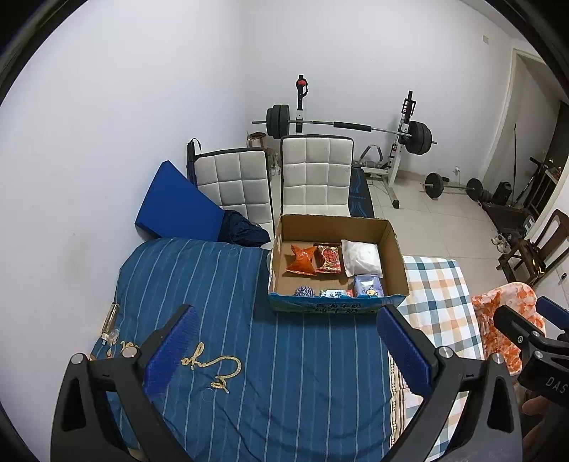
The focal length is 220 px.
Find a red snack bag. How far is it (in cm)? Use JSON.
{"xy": [301, 265], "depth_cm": 60.0}
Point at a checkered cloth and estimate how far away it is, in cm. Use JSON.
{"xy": [437, 307], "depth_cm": 52.0}
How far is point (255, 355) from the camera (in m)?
0.474
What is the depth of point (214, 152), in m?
0.983
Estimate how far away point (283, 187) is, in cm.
122.3
